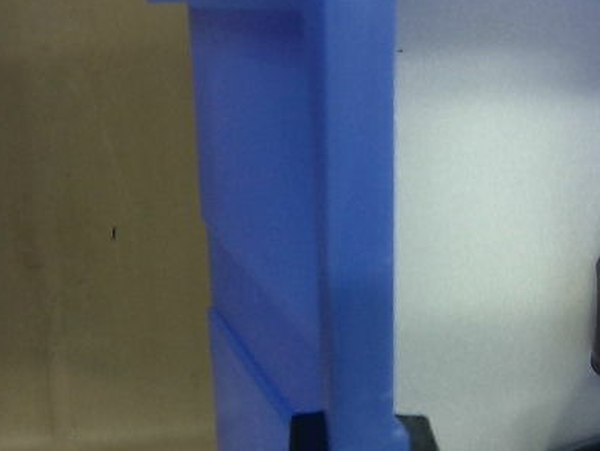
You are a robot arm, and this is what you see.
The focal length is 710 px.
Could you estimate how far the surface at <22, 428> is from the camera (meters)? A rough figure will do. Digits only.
0.37

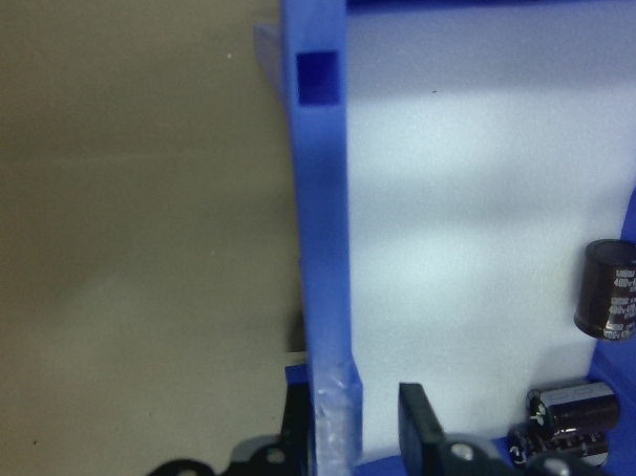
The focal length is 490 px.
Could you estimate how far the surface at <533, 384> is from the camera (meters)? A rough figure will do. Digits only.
0.30

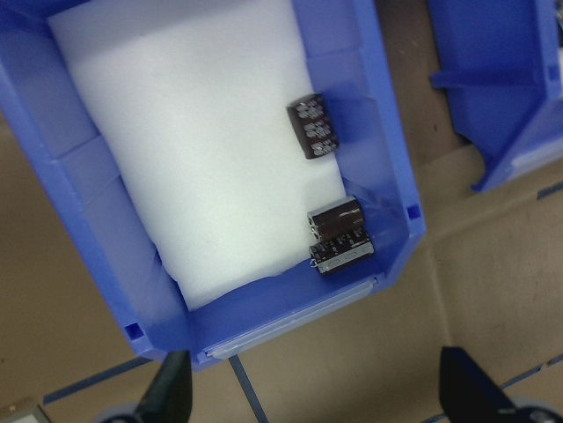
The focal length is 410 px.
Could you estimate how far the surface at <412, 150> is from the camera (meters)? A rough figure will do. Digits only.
0.40

